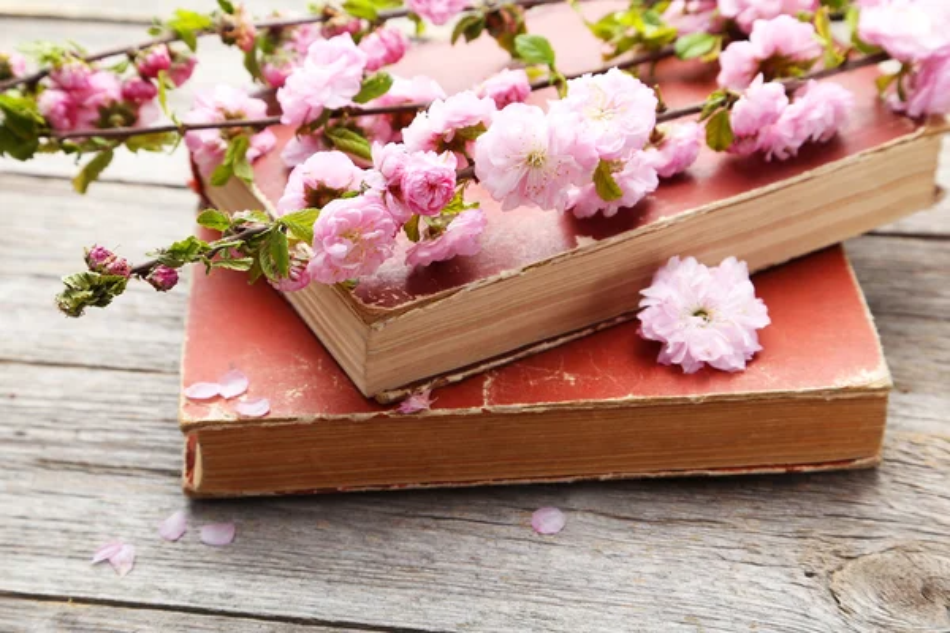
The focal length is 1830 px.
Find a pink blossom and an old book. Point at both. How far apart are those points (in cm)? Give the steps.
Pink blossom: at (703, 315), depth ≈ 37.6 cm
Old book: at (537, 404), depth ≈ 36.7 cm
Difference in the image plane ≈ 3.9 cm
Depth difference = 37.6 - 36.7 = 0.9 cm
Straight-line distance = √(difference in the image plane² + depth difference²) = √(3.9² + 0.9²) = 4.0 cm
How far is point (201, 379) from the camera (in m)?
0.373
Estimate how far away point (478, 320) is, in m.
0.366
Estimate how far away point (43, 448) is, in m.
0.392
